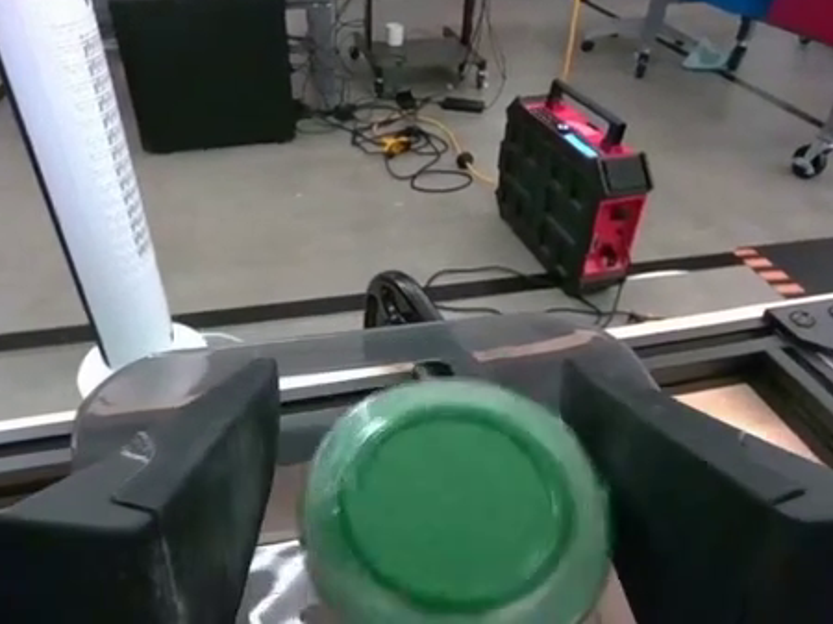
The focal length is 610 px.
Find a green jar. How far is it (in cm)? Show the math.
Pixel: (458, 500)
Opposite edges: (304, 501), (606, 501)
Apparent size = 606 - 304 = 302 px
True size ≈ 4.3 cm
Depth = focal length · true size / apparent size = 610 · 4.3 / 302 = 8.7 cm
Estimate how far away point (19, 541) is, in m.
0.04
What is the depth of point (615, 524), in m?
0.09
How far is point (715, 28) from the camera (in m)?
3.42
